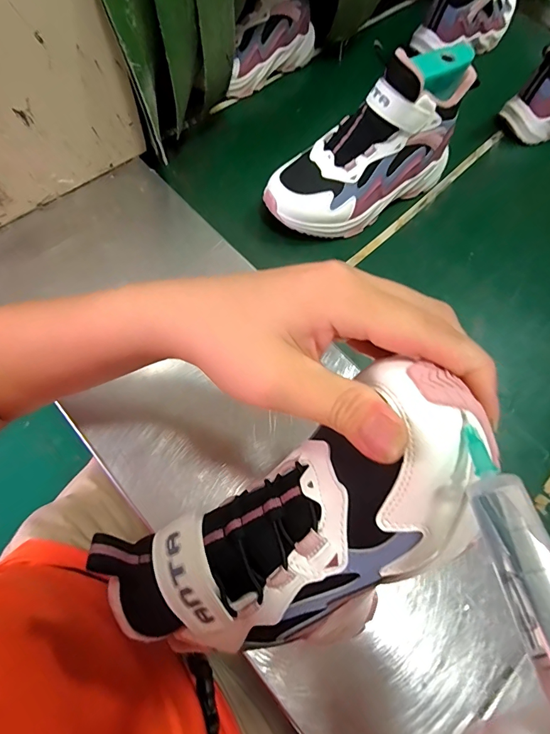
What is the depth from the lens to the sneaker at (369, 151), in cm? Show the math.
Opposite edges: (471, 46), (291, 230)
Actual span across the view ≈ 29.8 cm
Apparent span = √((471 − 291)² + (230 − 46)²) = 257 px
Focal length ≈ 400 px
Depth = focal length × actual span ÷ apparent span = 400 × 29.8 ÷ 257 = 46.4 cm
